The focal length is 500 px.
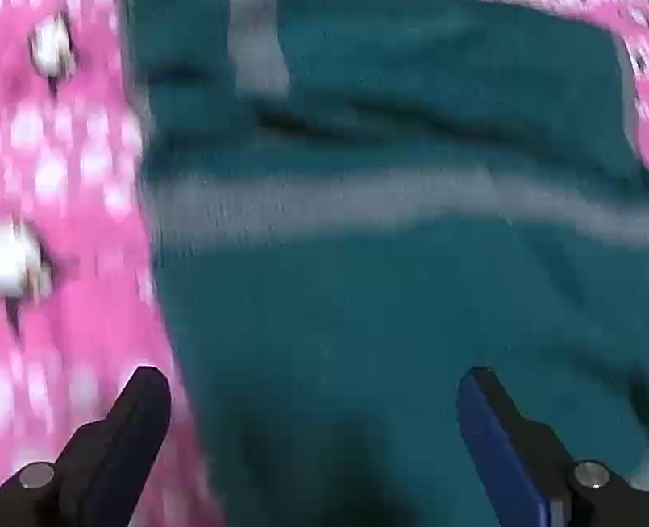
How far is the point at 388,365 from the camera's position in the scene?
209 millimetres

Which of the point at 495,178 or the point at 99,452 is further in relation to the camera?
the point at 495,178

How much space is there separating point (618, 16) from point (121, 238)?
699mm

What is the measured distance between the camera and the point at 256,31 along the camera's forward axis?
0.842 ft

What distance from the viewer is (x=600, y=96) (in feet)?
1.096

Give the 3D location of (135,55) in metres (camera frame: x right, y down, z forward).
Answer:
(-0.097, -0.106, 0.225)

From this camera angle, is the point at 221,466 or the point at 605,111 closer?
the point at 221,466

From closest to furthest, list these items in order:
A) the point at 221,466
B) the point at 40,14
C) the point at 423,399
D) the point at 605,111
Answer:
the point at 221,466 < the point at 423,399 < the point at 40,14 < the point at 605,111

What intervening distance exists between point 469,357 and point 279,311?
0.299 feet

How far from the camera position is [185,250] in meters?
0.196

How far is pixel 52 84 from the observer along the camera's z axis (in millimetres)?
231

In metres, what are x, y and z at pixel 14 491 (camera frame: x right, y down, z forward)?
(-0.051, 0.039, 0.064)

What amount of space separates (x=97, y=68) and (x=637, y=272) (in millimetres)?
367

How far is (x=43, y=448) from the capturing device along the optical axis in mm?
148

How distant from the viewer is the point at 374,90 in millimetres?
267

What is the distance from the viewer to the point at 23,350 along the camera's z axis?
163 millimetres

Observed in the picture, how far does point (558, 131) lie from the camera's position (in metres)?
0.314

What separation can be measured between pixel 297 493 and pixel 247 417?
34 mm

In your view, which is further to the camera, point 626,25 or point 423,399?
point 626,25

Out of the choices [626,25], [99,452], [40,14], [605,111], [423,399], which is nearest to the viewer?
[99,452]

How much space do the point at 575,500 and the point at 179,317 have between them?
14.6 cm

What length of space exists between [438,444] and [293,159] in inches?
6.10

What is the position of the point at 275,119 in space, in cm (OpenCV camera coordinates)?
(-2.5, -7.4, 24.9)
